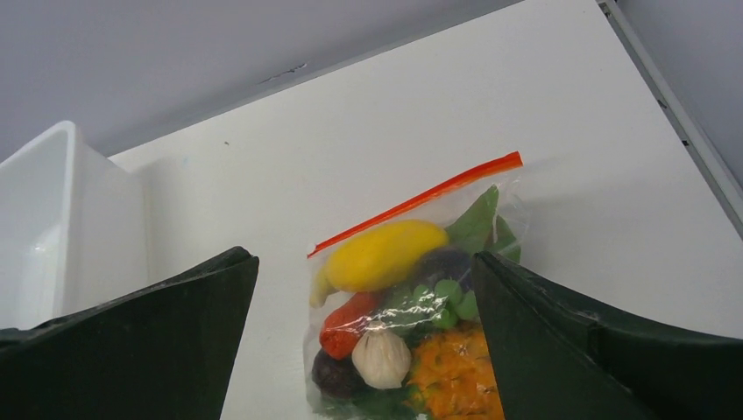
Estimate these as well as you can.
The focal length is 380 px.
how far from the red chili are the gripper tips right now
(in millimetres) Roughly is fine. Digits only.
184
